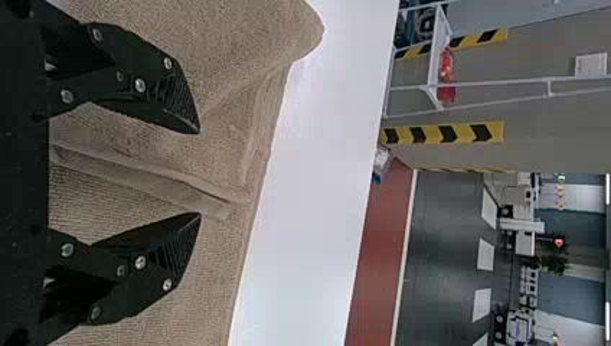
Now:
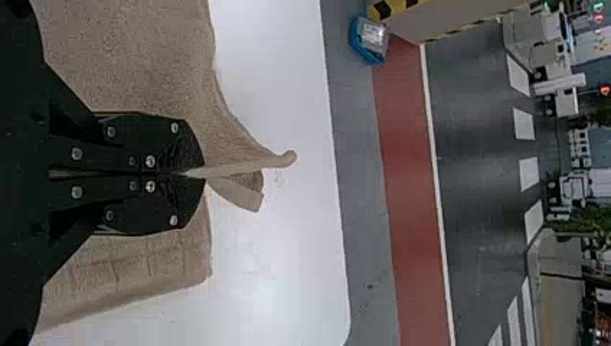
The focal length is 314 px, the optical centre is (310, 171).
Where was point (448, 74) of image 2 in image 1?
[432, 197]
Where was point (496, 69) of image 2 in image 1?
[473, 196]
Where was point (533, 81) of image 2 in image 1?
[500, 215]
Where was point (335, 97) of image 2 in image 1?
hidden
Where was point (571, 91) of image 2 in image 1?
[530, 234]
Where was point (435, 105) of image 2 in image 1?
[414, 226]
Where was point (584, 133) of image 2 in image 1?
[535, 273]
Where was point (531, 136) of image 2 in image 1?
[489, 266]
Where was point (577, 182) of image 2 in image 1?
[522, 324]
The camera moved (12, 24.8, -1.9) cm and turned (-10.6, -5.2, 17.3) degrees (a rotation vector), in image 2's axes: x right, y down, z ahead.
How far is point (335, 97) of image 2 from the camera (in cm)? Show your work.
Match in image 1: hidden, so can't triangulate
Depth ≈ 189.6 cm
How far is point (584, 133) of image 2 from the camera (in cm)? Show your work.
Match in image 1: (535, 273)
Lens distortion: small
With the camera's turn undone = (535, 273) rotated by (10.6, 5.2, -17.3) degrees = (588, 139)
Shift in y = 139 - 133 = 6 px, too small to triangulate
Depth ≈ 1009.7 cm
